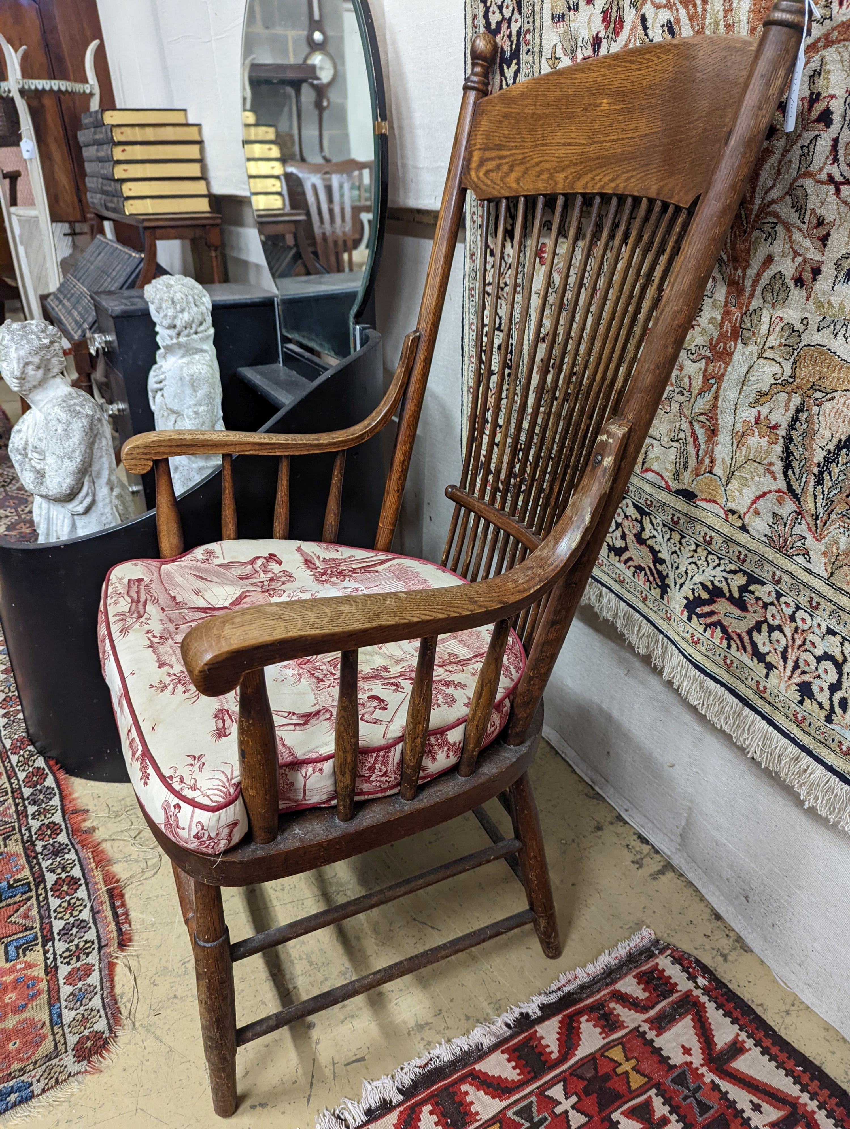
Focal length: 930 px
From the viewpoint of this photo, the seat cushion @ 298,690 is 0.990 m away.
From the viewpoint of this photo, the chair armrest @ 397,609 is 0.829 m away.
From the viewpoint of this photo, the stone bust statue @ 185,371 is 1.842 m away.
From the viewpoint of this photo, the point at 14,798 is 1.536 m away.
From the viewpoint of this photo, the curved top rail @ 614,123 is 1.018 m away.
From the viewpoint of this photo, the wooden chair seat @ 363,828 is 0.942 m away.
